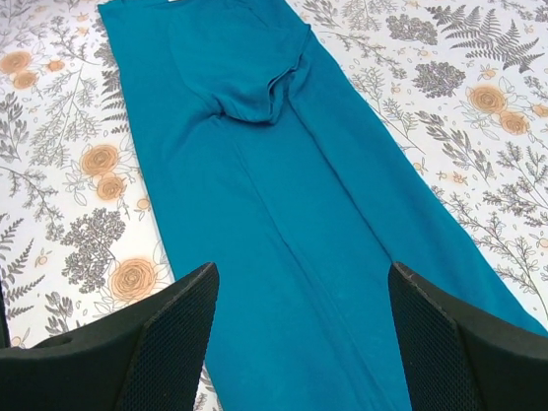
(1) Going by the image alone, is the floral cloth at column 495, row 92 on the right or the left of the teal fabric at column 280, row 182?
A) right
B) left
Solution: A)
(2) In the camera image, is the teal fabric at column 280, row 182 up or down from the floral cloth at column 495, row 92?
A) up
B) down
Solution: B)
